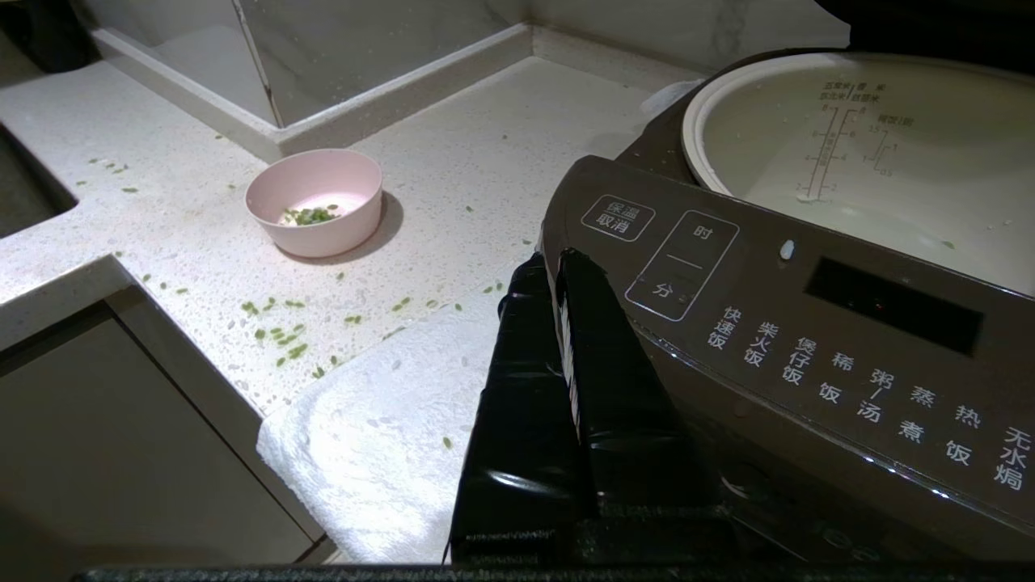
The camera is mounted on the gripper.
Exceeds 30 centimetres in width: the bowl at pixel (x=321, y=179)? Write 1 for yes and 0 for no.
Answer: 0
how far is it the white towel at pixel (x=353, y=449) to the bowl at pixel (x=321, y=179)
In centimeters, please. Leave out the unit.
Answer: 28.9
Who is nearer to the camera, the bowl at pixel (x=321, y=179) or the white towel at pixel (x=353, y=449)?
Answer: white towel
